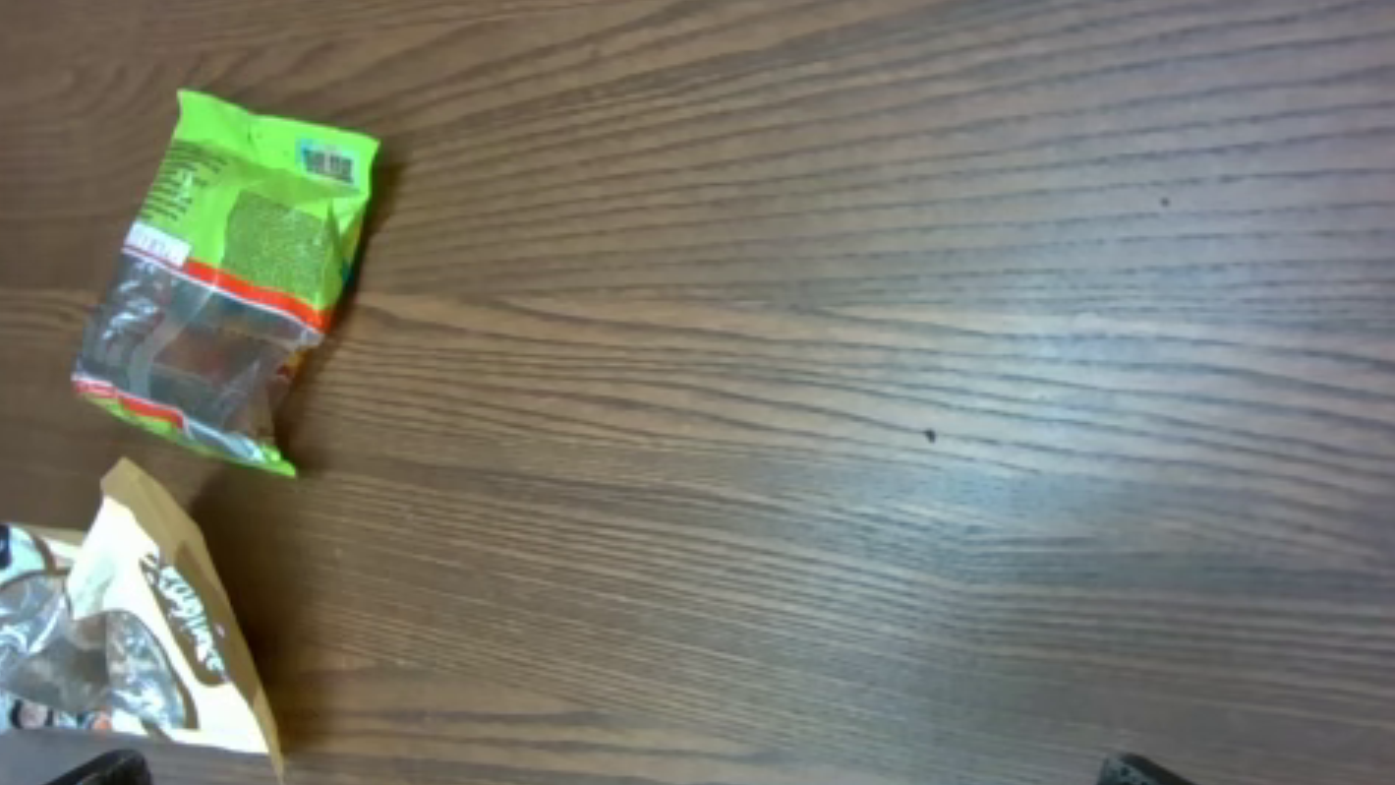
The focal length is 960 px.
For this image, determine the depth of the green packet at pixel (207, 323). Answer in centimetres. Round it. 43
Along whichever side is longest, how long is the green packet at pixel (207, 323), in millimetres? 155
